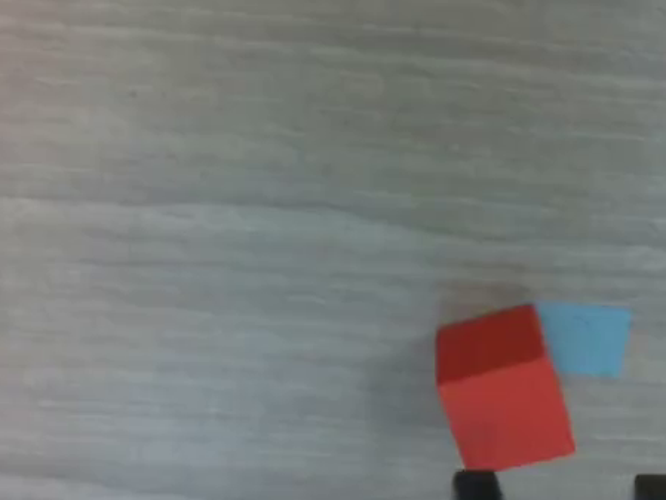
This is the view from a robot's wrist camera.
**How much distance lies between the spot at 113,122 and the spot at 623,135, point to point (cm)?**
Approx. 11.3 cm.

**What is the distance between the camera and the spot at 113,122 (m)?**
Approx. 0.206 m.

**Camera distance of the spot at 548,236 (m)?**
Approx. 0.208 m.

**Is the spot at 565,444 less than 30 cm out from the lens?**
Yes.

